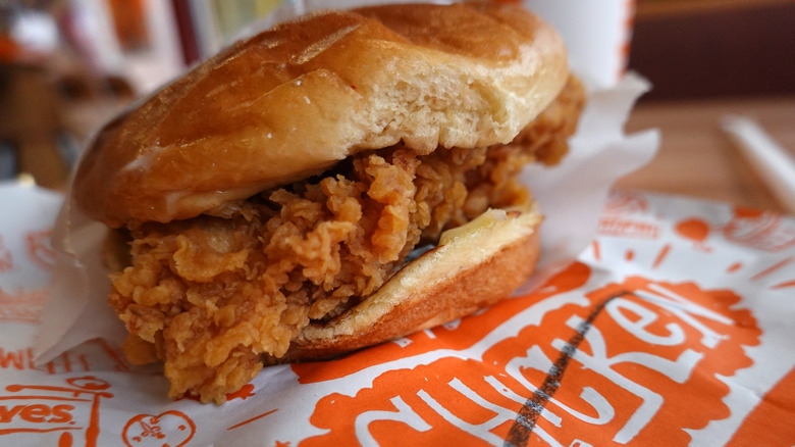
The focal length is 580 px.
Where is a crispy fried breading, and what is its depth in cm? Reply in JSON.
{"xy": [306, 252], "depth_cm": 11.7}
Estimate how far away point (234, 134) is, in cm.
11.7
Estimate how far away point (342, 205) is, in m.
0.122
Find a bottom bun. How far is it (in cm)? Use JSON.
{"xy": [434, 286], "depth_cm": 14.0}
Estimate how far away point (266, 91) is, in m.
0.121
